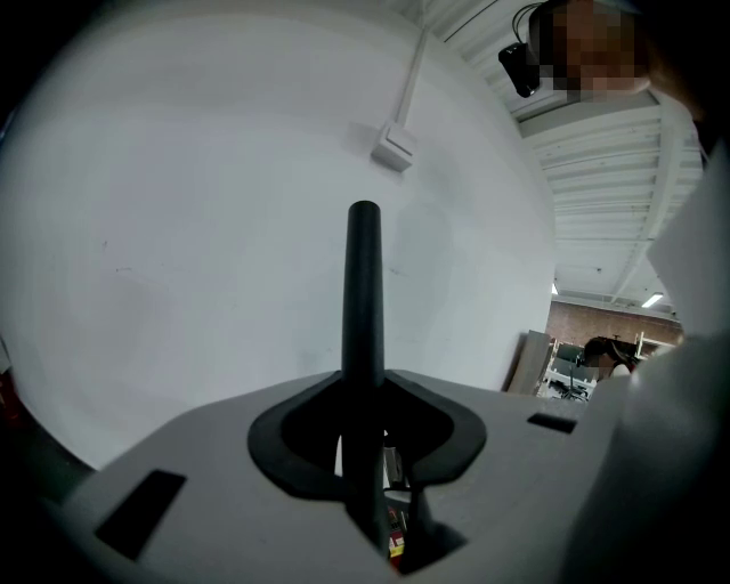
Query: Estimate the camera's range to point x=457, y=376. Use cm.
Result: 54
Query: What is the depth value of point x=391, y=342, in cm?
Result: 39
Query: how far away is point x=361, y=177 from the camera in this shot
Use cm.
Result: 32
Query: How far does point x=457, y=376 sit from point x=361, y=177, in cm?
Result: 68
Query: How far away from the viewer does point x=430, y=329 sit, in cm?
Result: 44
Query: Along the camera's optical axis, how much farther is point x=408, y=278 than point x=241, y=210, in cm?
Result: 15
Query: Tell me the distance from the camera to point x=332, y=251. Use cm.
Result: 31
